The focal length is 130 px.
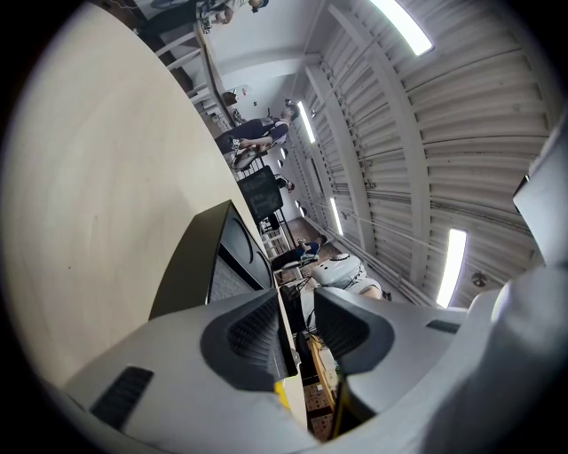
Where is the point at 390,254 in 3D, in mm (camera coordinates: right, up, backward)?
(2234, -751, -2612)

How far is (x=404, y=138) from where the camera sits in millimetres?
1219

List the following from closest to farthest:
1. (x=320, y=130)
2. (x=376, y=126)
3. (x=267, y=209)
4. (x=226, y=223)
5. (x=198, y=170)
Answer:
1. (x=226, y=223)
2. (x=198, y=170)
3. (x=267, y=209)
4. (x=376, y=126)
5. (x=320, y=130)

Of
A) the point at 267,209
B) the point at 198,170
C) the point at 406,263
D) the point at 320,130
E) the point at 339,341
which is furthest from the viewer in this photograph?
the point at 320,130

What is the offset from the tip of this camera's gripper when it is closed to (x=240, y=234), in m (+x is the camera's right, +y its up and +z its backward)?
(-0.103, 0.031, -0.119)

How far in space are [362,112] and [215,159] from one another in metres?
2.694

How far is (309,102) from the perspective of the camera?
286.0 cm

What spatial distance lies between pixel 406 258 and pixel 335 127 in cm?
302.4

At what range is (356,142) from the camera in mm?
2388

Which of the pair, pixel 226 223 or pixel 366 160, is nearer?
pixel 226 223

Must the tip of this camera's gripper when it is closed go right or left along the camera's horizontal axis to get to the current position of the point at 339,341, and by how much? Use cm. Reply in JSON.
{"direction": "right", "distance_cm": 2.2}

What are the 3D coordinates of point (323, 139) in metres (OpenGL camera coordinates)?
(0.841, 2.305, -3.320)

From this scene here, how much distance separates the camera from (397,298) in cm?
213.2

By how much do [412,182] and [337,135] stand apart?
5.717 ft

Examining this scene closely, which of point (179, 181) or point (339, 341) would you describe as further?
point (179, 181)

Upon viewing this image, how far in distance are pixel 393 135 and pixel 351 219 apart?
2.273 m

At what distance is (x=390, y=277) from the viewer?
95.42 inches

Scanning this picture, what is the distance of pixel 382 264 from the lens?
2.633 metres

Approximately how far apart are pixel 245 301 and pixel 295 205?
14.703 ft

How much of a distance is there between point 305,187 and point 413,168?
11.327 feet

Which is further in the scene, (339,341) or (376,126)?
(376,126)

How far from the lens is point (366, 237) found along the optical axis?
3.065 m

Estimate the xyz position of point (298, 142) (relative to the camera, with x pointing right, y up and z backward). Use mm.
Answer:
(185, 2743, -4163)

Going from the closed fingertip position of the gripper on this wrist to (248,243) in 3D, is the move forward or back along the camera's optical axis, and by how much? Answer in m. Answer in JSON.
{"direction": "forward", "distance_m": 0.142}

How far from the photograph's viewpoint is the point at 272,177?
3.891ft

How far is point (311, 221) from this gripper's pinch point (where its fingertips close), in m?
4.433

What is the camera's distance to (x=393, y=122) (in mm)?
1403
